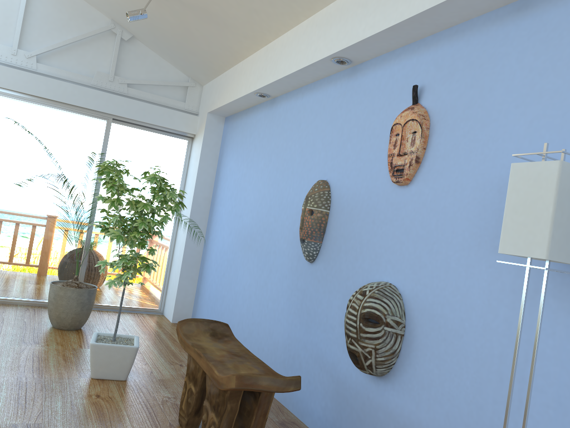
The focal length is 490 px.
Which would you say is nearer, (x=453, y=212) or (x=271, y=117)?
(x=453, y=212)

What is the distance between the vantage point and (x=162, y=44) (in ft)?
16.3

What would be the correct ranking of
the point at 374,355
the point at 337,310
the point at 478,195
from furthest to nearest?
1. the point at 337,310
2. the point at 374,355
3. the point at 478,195

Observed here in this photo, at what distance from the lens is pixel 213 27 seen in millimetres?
4115

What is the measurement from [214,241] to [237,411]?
2.79 metres

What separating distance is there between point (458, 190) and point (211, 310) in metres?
3.06

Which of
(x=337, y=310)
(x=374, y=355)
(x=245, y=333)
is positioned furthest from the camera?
(x=245, y=333)

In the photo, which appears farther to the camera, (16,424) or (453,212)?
(16,424)

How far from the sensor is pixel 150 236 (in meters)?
3.34

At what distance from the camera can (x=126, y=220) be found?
10.4ft

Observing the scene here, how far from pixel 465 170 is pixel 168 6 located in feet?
10.2

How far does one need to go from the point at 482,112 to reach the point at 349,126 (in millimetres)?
1030

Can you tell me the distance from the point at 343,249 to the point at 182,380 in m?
1.47

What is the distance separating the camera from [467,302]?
79.3 inches

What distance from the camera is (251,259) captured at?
4017mm

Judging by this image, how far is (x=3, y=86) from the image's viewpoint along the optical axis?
458cm

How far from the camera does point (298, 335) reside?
3.16 m

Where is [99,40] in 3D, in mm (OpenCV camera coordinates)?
(-1889, -1764, 5022)

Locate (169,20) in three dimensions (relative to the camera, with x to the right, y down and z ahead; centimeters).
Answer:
(-103, -172, 440)

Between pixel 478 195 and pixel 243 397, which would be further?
pixel 243 397

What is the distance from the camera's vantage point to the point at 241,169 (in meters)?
4.55

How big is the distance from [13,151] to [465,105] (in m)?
4.21

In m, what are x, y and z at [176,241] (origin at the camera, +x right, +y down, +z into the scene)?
(-1.18, 0.30, 5.40)
